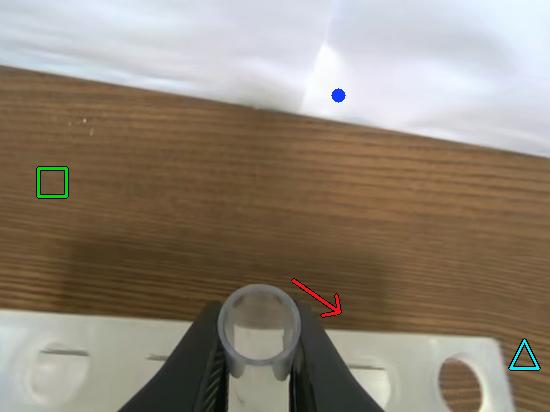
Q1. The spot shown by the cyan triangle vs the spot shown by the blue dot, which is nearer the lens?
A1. spot shown by the cyan triangle

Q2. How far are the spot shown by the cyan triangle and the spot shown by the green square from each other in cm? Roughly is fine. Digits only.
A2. 30

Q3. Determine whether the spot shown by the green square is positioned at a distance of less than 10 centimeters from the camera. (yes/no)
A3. no

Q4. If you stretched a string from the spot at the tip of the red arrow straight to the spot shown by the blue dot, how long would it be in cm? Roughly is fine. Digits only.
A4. 15

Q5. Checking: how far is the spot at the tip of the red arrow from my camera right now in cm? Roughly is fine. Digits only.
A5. 21

